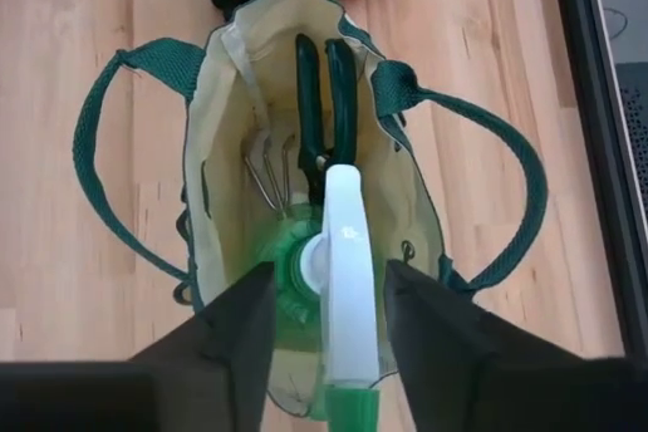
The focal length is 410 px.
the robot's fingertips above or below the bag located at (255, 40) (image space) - Below
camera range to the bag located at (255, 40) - 21.7 centimeters
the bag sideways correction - Left by 3.2 centimeters
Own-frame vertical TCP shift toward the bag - Up
